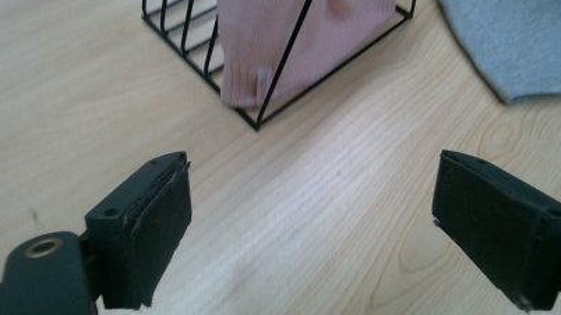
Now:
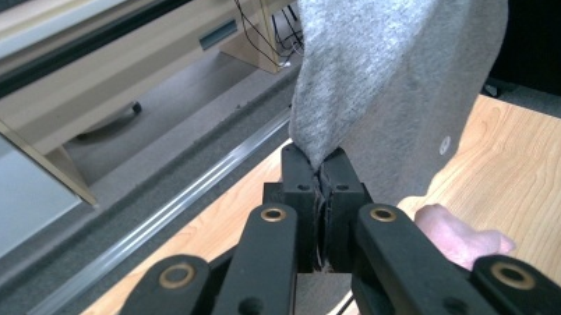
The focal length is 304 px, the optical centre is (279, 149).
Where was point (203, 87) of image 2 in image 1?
out of view
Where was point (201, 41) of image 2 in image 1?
out of view
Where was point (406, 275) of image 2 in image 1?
on the gripper
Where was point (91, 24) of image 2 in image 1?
out of view
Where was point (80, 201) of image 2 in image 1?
out of view
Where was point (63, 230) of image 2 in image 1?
out of view
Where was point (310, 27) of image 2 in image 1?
moved
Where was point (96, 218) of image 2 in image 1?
out of view
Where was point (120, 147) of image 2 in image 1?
out of view
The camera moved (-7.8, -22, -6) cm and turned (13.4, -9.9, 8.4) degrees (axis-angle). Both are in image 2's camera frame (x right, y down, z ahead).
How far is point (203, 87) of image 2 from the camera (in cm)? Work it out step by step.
Same point in image 1: out of view, so can't triangulate
Depth by eye ≈ 178.8 cm
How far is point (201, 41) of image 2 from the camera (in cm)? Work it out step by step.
Same point in image 1: out of view, so can't triangulate
Depth by eye ≈ 136.4 cm
